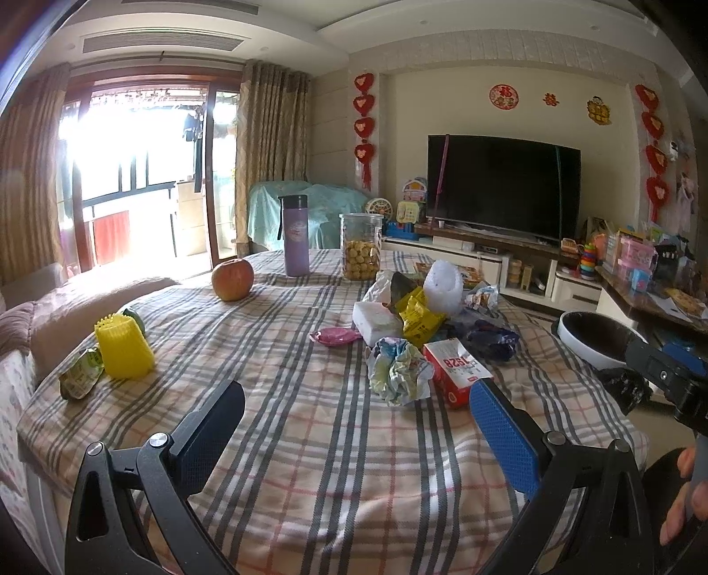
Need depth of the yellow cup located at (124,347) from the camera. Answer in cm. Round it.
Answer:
Close to 25 cm.
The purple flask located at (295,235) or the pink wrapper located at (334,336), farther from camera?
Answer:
The purple flask is more distant.
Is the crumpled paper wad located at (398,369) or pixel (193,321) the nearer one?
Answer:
Looks like the crumpled paper wad located at (398,369).
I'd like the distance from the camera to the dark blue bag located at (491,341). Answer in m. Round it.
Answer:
The depth is 0.33 m.
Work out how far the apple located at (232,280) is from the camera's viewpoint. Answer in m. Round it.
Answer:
The apple located at (232,280) sits about 0.49 m away.
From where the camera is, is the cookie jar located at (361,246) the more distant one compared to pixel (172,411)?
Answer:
yes
